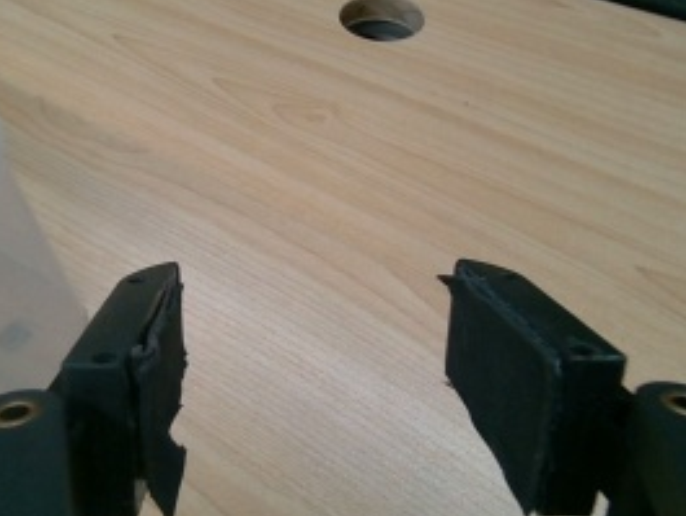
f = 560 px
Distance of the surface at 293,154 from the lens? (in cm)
It's about 26.6cm away.
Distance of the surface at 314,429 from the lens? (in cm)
It's about 19.0cm away.
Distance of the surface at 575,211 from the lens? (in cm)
It's about 25.8cm away.
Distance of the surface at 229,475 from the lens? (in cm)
It's about 17.8cm away.
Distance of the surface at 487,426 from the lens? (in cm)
It's about 9.0cm away.
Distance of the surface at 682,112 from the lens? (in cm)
It's about 30.3cm away.
